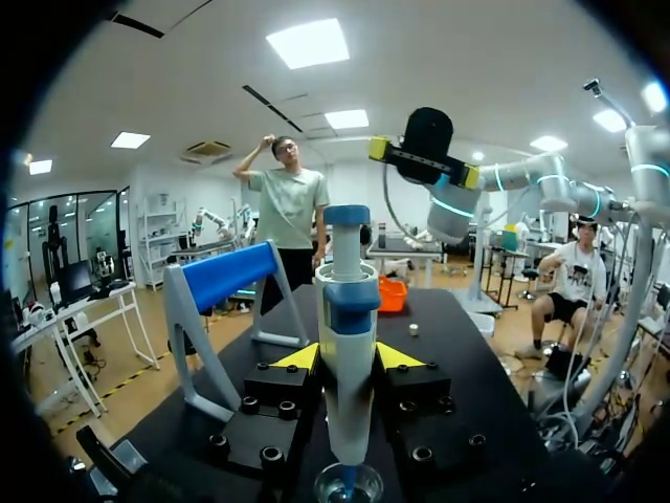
which nearer point <487, 119> vs point <335, 147>: Point <487, 119>.
which nearer point <341, 165> vs point <363, 340>: Point <363, 340>.
which nearer point <381, 93> vs point <161, 327>: Point <161, 327>.
camera depth of point <535, 284>: 2.99m.
true distance point <161, 327> to point <535, 284>: 5.78m.
point <487, 119> to point <363, 340> straight line: 3.80m.
